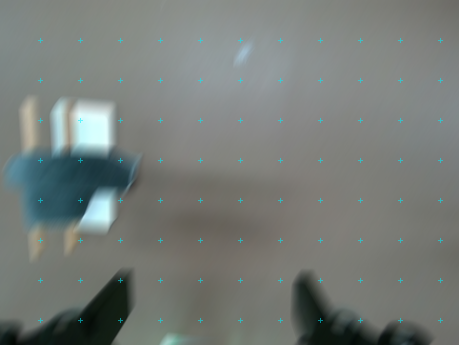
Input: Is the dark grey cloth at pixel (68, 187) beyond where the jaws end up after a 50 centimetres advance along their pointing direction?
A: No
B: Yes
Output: A
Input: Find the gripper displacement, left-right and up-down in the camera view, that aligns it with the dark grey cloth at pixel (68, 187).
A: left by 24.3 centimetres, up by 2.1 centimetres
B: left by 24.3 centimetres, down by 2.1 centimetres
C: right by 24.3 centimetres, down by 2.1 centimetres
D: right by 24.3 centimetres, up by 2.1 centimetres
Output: A
